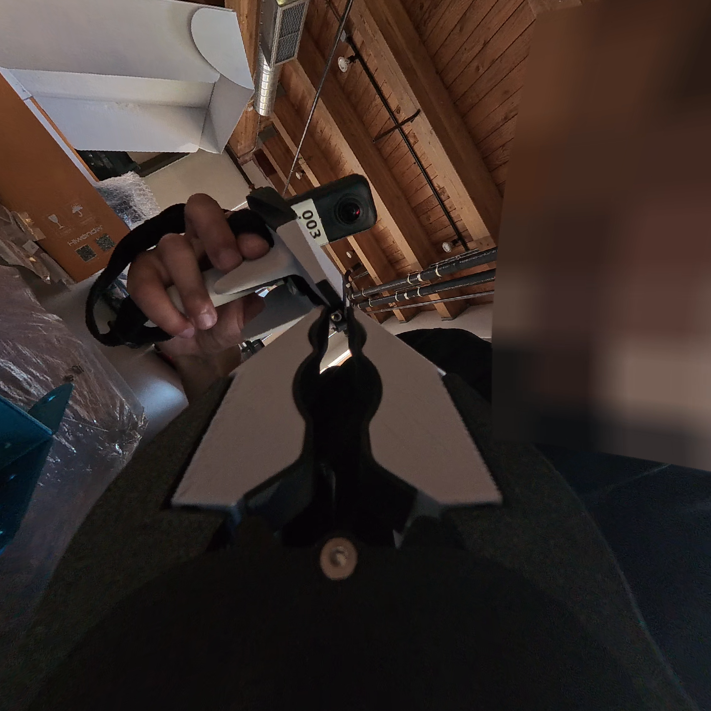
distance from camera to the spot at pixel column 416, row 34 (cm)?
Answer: Close to 262.6 cm.
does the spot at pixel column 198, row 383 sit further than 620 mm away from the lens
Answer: No.
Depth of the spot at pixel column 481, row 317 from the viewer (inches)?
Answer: Somewhere near 152.1 in.
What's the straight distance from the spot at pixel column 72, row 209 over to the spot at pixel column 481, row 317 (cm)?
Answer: About 392.9 cm, straight-line.
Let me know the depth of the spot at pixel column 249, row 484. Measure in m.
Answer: Maybe 0.066 m.
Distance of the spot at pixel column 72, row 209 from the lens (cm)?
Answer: Somewhere near 36.5 cm.
